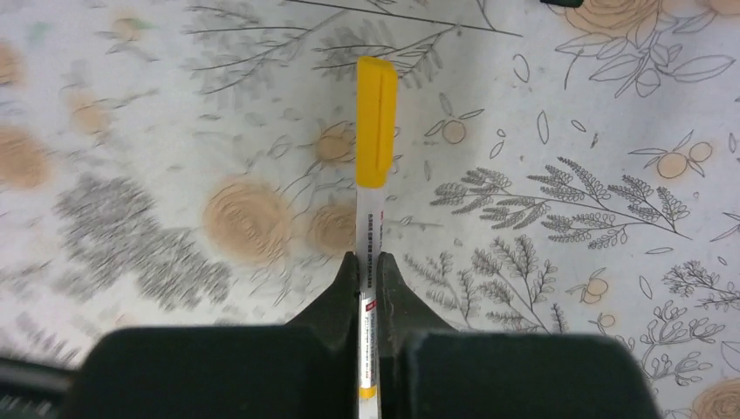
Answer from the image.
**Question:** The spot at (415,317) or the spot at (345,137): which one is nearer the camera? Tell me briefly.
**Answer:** Looks like the spot at (415,317).

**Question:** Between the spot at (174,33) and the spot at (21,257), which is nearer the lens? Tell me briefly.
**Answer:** The spot at (174,33), by the look of it.

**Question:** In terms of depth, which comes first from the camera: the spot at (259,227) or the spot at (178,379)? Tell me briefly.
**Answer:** The spot at (178,379) is nearer.

